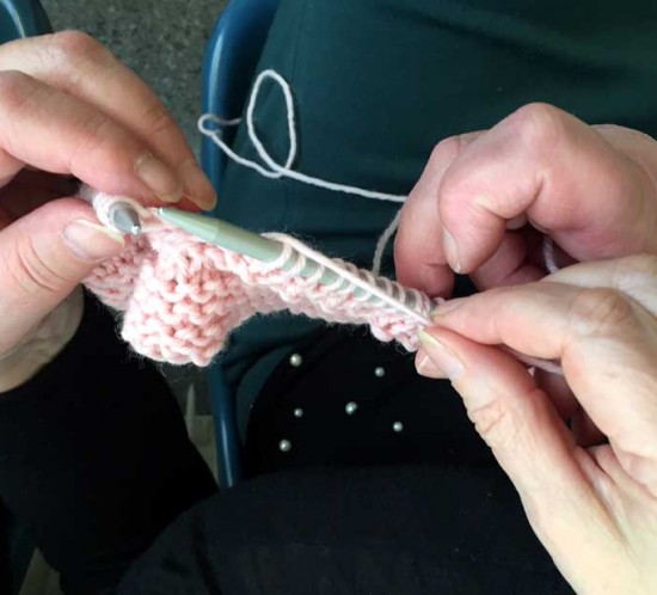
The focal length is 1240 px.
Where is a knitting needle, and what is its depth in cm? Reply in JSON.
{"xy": [276, 250], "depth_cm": 34.1}
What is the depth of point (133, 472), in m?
0.44
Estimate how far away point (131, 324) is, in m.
0.36
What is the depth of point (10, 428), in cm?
41.8
